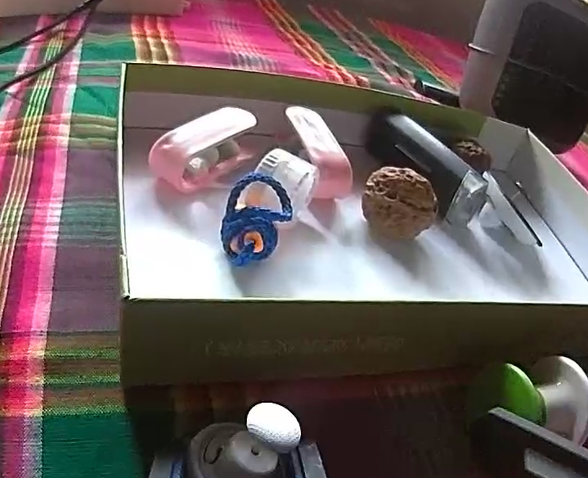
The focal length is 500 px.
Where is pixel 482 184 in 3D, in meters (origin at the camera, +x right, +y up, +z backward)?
(0.088, 0.028, -0.225)

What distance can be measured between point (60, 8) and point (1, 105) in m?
0.180

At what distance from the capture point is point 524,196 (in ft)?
0.969

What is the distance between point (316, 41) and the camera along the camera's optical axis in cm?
42.6

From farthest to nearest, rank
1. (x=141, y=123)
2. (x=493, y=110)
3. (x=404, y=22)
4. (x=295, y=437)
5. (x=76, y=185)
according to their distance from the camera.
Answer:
(x=404, y=22), (x=493, y=110), (x=141, y=123), (x=76, y=185), (x=295, y=437)

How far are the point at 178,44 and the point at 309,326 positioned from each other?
0.276m

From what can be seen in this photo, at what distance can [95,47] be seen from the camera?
30.9 cm

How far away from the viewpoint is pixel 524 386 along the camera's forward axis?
13.0cm

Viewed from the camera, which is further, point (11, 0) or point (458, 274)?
point (11, 0)

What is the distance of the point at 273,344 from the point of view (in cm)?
12.5

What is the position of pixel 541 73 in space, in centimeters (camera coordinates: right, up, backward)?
(18.2, 12.7, -32.6)

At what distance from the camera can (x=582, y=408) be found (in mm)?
136

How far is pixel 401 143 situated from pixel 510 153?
0.348 feet

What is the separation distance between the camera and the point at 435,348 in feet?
0.491

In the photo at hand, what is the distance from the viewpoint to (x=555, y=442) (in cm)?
10.8

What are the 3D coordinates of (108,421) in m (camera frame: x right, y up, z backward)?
(-0.049, -0.048, -0.121)

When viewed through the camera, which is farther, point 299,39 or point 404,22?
point 404,22

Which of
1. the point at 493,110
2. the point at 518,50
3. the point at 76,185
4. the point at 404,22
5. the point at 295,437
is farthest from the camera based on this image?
the point at 404,22

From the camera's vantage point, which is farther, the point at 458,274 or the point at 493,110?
the point at 493,110

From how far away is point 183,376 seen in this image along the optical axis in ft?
0.421

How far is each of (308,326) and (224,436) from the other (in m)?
0.034

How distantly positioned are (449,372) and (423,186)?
0.249 ft

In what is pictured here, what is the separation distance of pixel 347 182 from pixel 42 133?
0.140 meters
